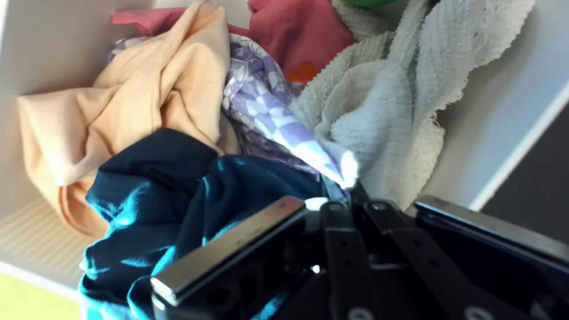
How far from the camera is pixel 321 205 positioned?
0.13m

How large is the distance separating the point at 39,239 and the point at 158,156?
0.12 metres

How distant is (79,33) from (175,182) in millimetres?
134

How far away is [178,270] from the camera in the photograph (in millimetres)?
89

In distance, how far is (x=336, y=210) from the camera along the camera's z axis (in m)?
0.12

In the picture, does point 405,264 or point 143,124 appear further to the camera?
point 143,124

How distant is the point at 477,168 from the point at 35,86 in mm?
287

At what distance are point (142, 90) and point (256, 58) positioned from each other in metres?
0.09

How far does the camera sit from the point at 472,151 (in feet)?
0.69

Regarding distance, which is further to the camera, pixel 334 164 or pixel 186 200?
pixel 186 200

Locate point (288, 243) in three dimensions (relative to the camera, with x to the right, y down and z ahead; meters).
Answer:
(0.001, 0.030, 0.118)

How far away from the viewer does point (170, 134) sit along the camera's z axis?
224 mm

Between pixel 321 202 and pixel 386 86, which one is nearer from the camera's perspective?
pixel 321 202

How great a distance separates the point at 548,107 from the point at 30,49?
291mm

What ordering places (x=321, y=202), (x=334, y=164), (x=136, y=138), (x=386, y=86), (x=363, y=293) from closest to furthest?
(x=363, y=293) → (x=321, y=202) → (x=334, y=164) → (x=386, y=86) → (x=136, y=138)

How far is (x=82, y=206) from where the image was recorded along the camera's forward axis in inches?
9.31

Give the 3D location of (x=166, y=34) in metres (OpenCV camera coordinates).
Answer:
(-0.094, -0.100, 0.258)

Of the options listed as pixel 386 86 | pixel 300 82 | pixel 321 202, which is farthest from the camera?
pixel 300 82

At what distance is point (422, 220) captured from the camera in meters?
0.12

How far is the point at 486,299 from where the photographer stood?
0.07 m

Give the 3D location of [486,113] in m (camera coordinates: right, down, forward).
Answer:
(0.132, -0.031, 0.214)

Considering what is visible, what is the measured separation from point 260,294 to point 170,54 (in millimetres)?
196

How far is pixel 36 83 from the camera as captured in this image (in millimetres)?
215
